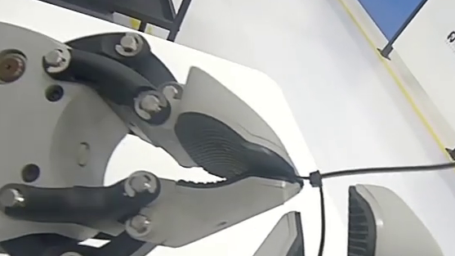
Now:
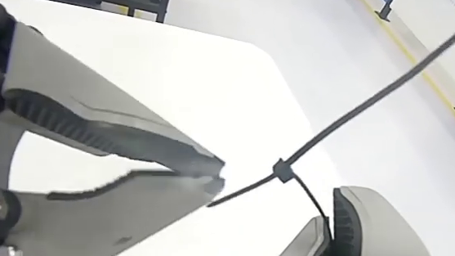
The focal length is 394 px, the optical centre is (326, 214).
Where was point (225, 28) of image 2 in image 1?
[232, 49]
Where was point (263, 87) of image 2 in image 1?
[268, 114]
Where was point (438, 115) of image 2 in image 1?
[429, 154]
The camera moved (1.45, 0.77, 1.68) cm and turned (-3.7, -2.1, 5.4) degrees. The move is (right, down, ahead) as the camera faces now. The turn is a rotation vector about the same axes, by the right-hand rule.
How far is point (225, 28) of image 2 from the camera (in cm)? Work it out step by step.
Match in image 1: (232, 49)
Lens distortion: too large to triangulate
Depth by eye ≈ 225.2 cm
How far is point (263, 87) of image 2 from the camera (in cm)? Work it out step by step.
Match in image 1: (268, 114)
Lens distortion: small
With the camera's turn undone = (268, 114) rotated by (3.7, 2.1, -5.4) degrees = (271, 92)
Shift in x = 271 - 263 = 8 px, too small to triangulate
Depth by eye ≈ 76.8 cm
